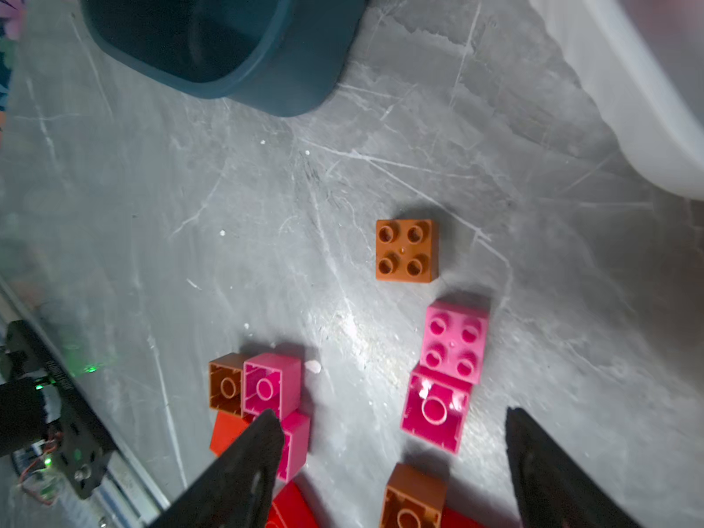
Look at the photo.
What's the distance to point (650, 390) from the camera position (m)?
The depth is 0.127 m.
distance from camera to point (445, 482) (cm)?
Around 17.3 cm.
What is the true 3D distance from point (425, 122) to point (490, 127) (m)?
It comes to 0.036 m.
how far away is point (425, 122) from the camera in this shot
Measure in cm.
The depth is 16.8 cm.
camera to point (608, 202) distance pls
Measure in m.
Point (608, 202) sits about 0.130 m away.
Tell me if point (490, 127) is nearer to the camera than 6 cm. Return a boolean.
False
